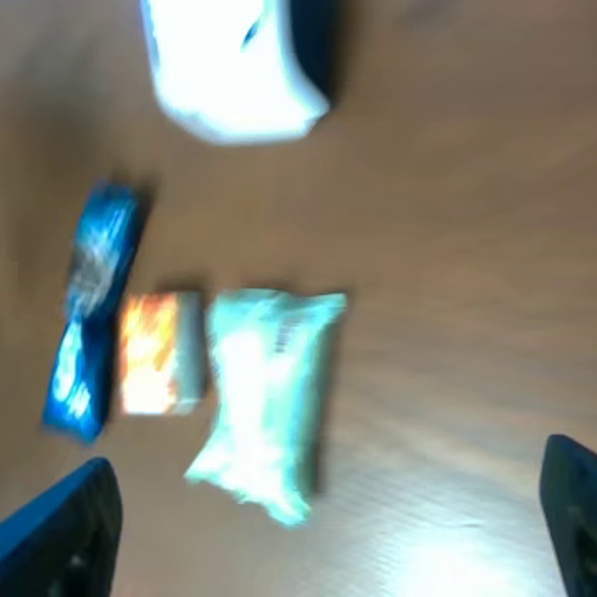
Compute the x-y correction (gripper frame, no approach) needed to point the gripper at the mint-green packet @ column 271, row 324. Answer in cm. You'd move 2.6 cm to the left and 7.0 cm down.
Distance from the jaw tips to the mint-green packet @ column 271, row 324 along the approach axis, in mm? Around 198 mm forward.
